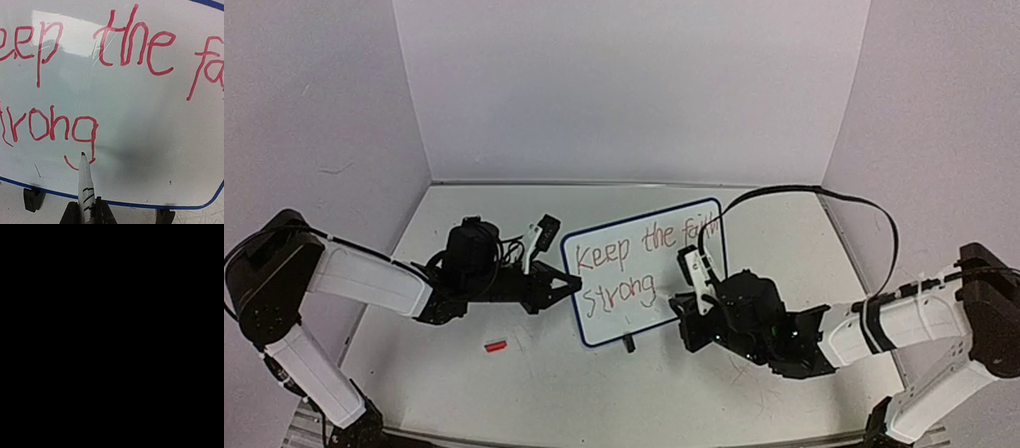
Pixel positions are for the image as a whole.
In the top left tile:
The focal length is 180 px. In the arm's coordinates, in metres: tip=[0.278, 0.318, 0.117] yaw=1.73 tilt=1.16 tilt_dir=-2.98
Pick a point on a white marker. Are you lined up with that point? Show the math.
White marker: pixel (85, 181)
Going straight down, the gripper lands at: (90, 210)
Offset right in the image ≈ -0.003 m
Offset up in the image ≈ 0.019 m
Image right, in the arm's axes = (cos(yaw), sin(yaw)) = (cos(1.73), sin(1.73)) = (-0.159, 0.987)
Image up, in the arm's axes = (-sin(yaw), cos(yaw)) = (-0.987, -0.159)
Move = offset right × image right + offset up × image up = -0.003 × (-0.159, 0.987) + 0.019 × (-0.987, -0.159) = (-0.018, -0.006) m
New position = tip + move = (0.278, 0.318) + (-0.018, -0.006) = (0.260, 0.312) m
Distance to move = √((-0.018)² + (-0.006)²) = 0.019 m
Lined up (within 0.02 m)? 0.019 < 0.02, so yes
